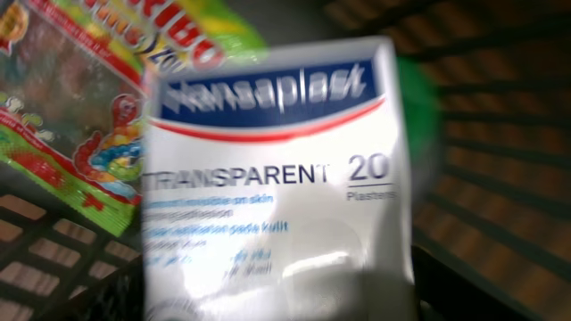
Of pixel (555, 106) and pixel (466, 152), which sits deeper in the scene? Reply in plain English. Pixel (466, 152) sits farther back.
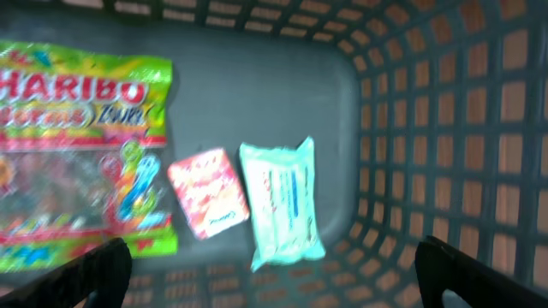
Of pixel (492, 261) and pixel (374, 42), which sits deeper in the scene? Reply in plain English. Pixel (374, 42) sits farther back.
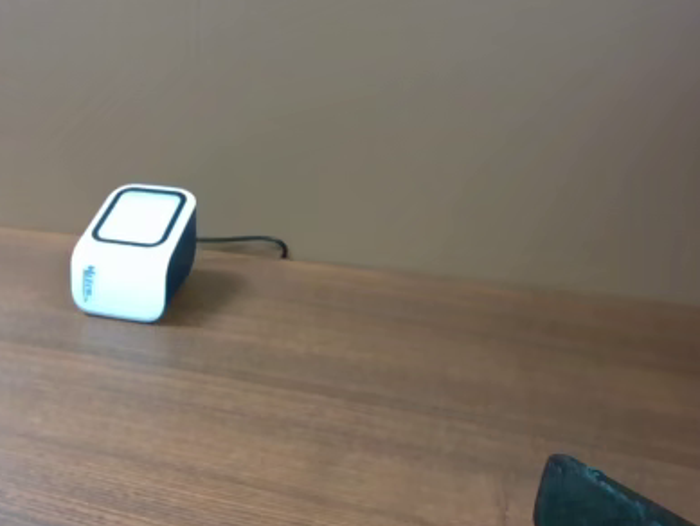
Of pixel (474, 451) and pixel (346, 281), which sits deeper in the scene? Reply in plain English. Pixel (346, 281) sits farther back.
